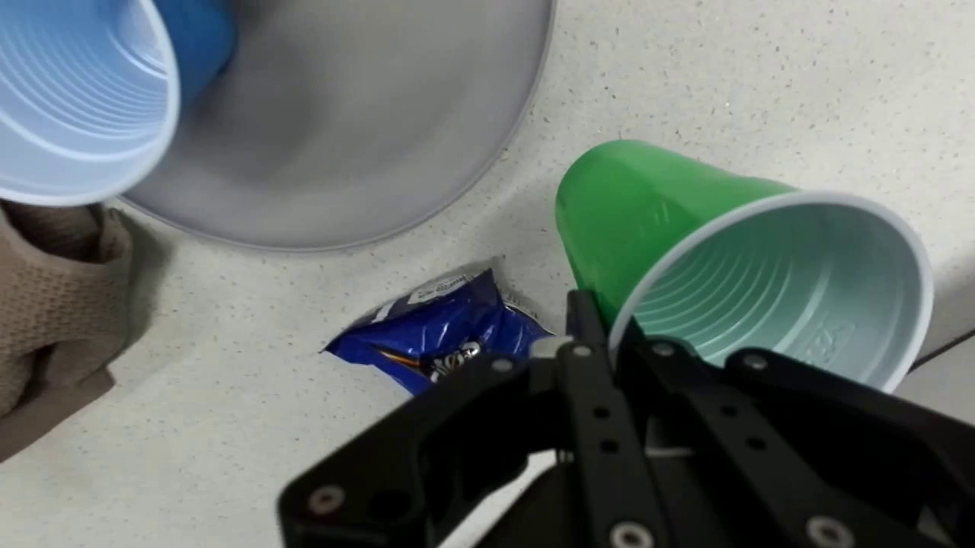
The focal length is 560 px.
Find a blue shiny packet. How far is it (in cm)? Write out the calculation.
Pixel: (450, 335)
Endpoints: (351, 363), (514, 303)
Span in the image = √((514 − 351)² + (363 − 303)²) = 174 px
Real span ≈ 10.6 cm
Distance = focal length × real span ÷ span in the image = 560 × 10.6 ÷ 174 = 34.1 cm
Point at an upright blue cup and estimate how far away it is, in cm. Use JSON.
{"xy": [83, 100], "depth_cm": 21.4}
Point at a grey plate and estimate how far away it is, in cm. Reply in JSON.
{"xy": [343, 151], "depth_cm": 30.1}
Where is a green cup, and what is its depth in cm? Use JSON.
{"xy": [647, 206], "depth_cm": 15.8}
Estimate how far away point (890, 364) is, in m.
0.16
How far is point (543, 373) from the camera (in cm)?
12.9
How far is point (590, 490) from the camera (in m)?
0.08
